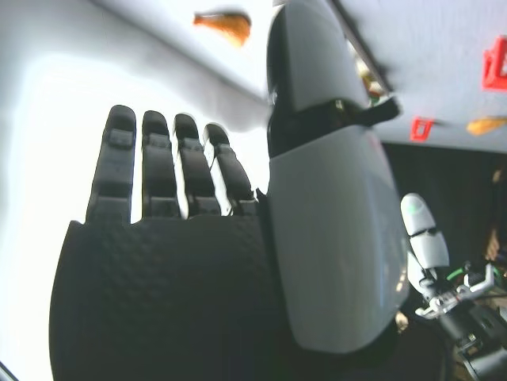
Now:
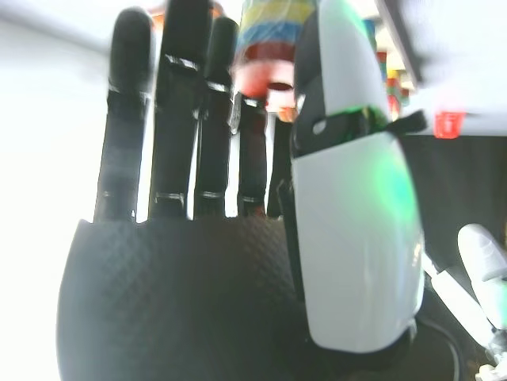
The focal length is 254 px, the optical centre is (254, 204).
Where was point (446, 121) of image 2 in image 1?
[420, 126]
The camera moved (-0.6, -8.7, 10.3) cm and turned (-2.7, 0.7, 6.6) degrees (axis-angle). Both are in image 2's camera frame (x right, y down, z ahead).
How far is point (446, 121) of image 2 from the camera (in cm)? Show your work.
Match in image 1: (420, 126)
Lens distortion: too large to triangulate
Depth ≈ 42.2 cm
